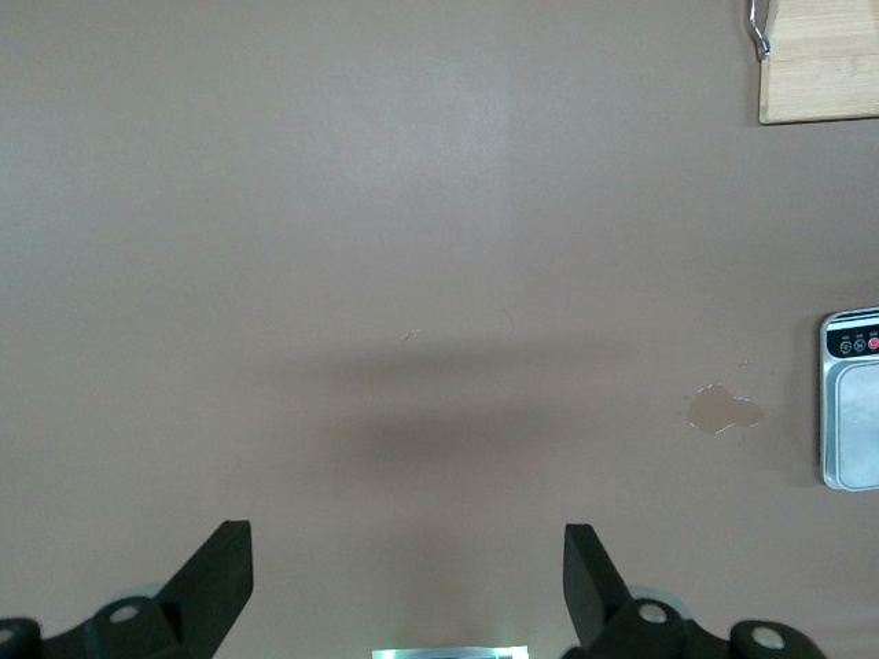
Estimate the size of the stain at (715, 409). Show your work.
Actual size ≈ 6.8 cm
Opposite edges: (694, 398), (745, 426)
Size in pixels = √((745 − 694)² + (426 − 398)²) = 58 px
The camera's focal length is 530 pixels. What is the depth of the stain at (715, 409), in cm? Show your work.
Depth = focal length × actual size ÷ size in pixels = 530 × 6.8 ÷ 58 = 62.1 cm
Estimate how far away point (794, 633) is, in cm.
9.6
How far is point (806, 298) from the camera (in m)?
0.572
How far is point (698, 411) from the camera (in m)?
0.598
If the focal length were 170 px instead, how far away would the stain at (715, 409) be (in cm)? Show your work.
Depth = focal length × actual size ÷ size in pixels = 170 × 6.8 ÷ 58 = 19.9 cm
